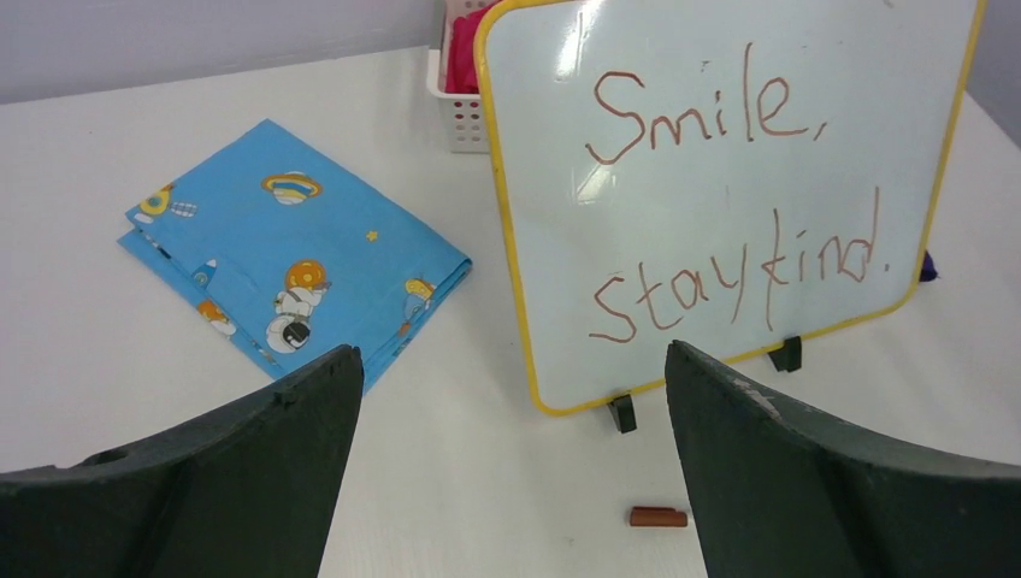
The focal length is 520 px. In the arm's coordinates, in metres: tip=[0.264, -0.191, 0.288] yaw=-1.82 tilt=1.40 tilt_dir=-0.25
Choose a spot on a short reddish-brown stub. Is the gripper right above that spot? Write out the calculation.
Short reddish-brown stub: pixel (659, 517)
Spot straight below the gripper: (503, 497)
Error right in the image ≈ 0.114 m
Error up in the image ≈ -0.015 m
Image right, in the arm's axes = (cos(yaw), sin(yaw)) = (cos(-1.82), sin(-1.82)) = (-0.247, -0.969)
Image up, in the arm's axes = (-sin(yaw), cos(yaw)) = (0.969, -0.247)
Move = error right × image right + error up × image up = 0.114 × (-0.247, -0.969) + (-0.015) × (0.969, -0.247) = (-0.043, -0.107) m
New position = tip + move = (0.264, -0.191) + (-0.043, -0.107) = (0.221, -0.298) m
Length of the move = √((-0.043)² + (-0.107)²) = 0.115 m
Lined up (within 0.02 m)? 0.115 ≥ 0.02, so no
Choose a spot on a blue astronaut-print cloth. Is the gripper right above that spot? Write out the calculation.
Blue astronaut-print cloth: pixel (289, 277)
Spot straight below the gripper: (503, 497)
Error right in the image ≈ -0.190 m
Error up in the image ≈ 0.181 m
Image right, in the arm's axes = (cos(yaw), sin(yaw)) = (cos(-1.82), sin(-1.82)) = (-0.247, -0.969)
Image up, in the arm's axes = (-sin(yaw), cos(yaw)) = (0.969, -0.247)
Move = error right × image right + error up × image up = -0.190 × (-0.247, -0.969) + 0.181 × (0.969, -0.247) = (0.222, 0.139) m
New position = tip + move = (0.264, -0.191) + (0.222, 0.139) = (0.486, -0.052) m
Length of the move = √(0.222² + 0.139²) = 0.262 m
Lined up (within 0.02 m)? 0.262 ≥ 0.02, so no
